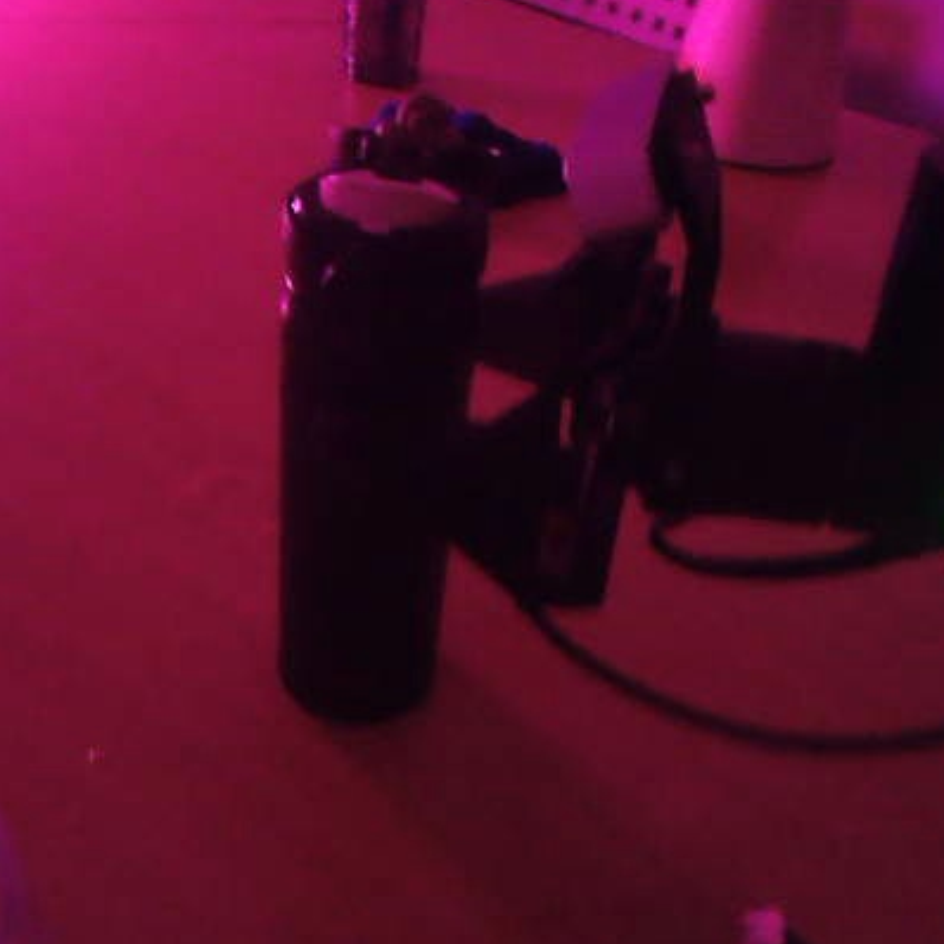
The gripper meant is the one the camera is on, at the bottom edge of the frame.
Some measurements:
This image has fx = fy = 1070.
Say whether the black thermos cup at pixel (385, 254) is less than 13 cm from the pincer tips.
No
